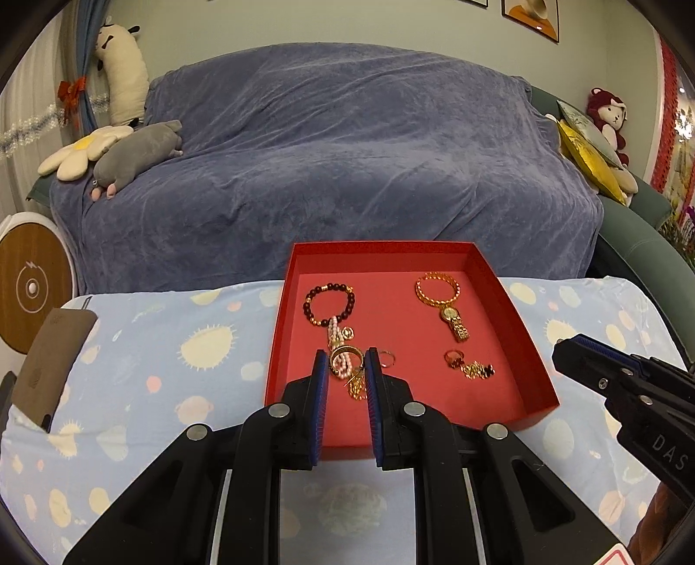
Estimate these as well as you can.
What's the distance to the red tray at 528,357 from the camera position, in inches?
8.3 in
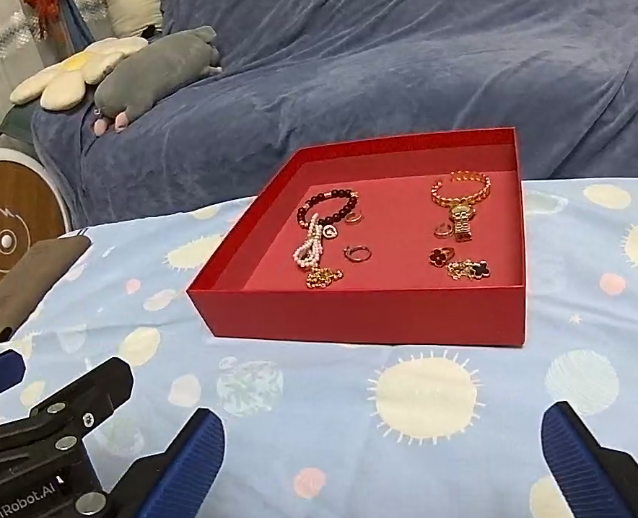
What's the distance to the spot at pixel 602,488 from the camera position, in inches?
2.7 in
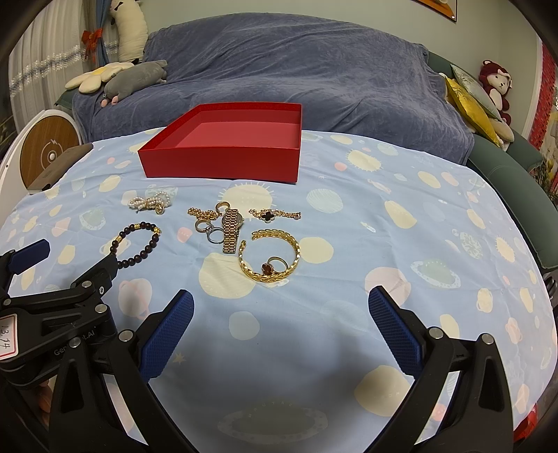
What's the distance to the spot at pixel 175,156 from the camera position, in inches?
10.2 in
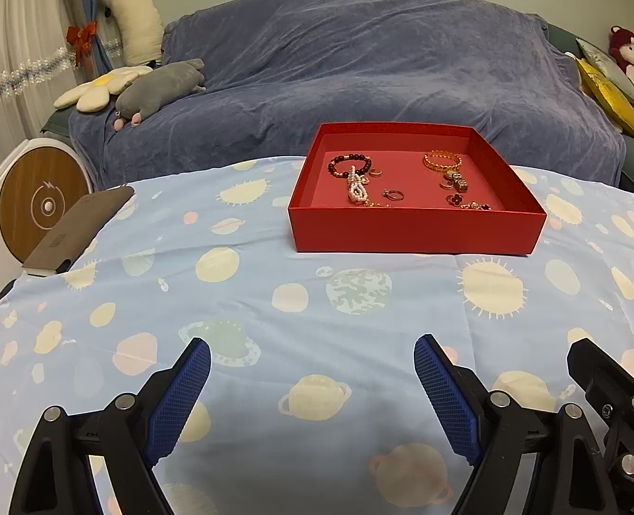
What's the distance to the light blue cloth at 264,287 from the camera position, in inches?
9.5 in
